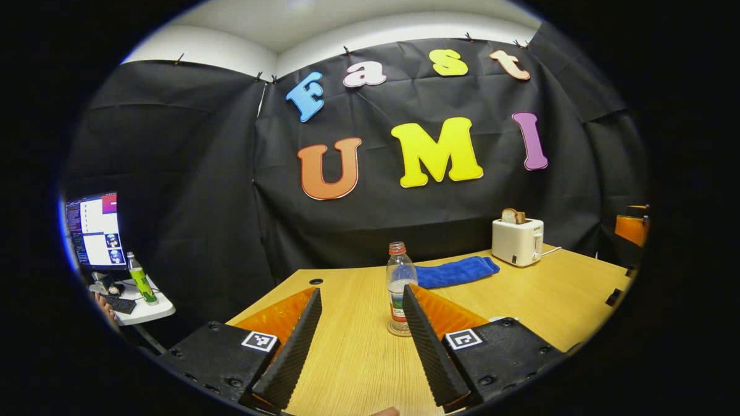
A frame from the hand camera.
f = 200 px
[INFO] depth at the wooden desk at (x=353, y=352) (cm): 26.0
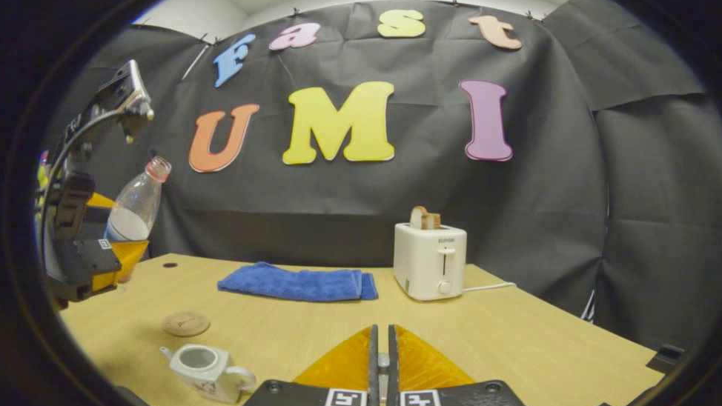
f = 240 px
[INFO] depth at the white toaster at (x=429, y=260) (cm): 45.9
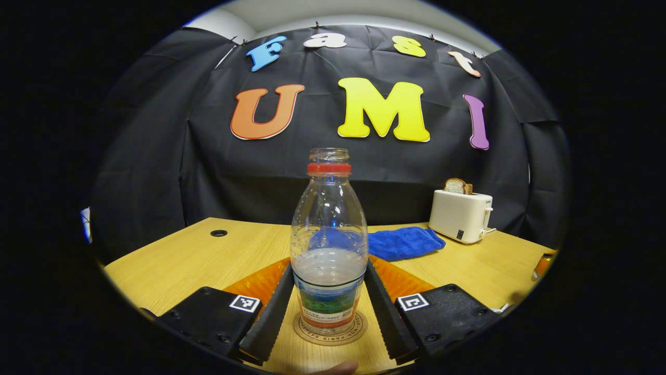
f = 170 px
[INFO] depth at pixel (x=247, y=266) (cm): 24.3
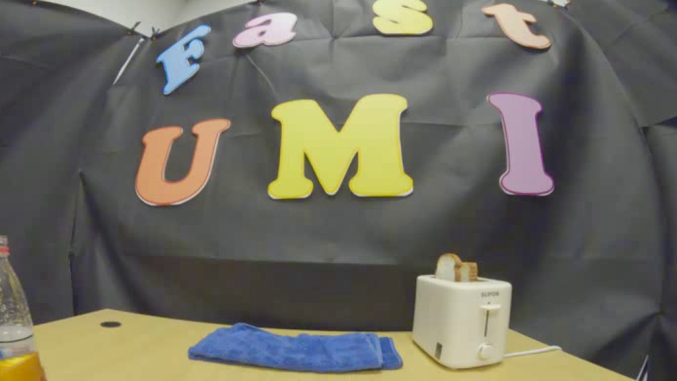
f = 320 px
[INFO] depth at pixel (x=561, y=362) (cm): 40.7
